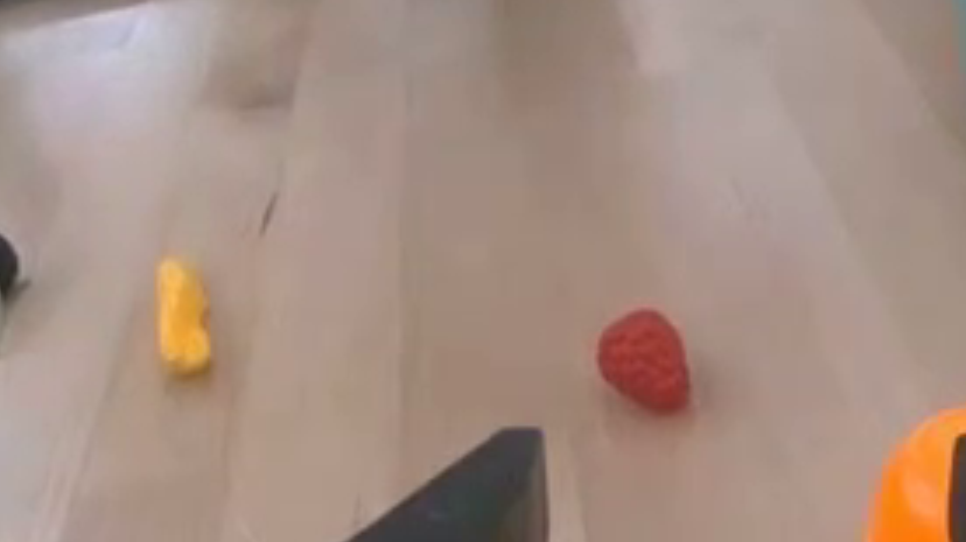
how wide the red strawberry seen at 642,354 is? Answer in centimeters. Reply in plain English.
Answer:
I'd say 2.4 cm.
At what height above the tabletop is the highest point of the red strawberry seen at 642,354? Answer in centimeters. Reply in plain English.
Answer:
Its top is 1.9 cm up.
